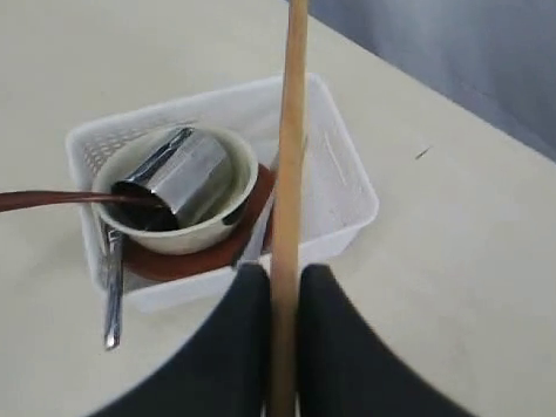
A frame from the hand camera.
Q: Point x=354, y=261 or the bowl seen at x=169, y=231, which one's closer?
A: the bowl seen at x=169, y=231
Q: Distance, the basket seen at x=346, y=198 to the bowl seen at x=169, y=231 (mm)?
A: ~161 mm
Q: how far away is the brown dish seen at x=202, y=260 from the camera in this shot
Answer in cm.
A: ~44.5 cm
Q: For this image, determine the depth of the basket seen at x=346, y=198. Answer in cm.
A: ~50.9 cm
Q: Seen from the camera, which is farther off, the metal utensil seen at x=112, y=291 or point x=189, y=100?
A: point x=189, y=100
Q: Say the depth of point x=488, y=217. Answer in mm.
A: ~530 mm
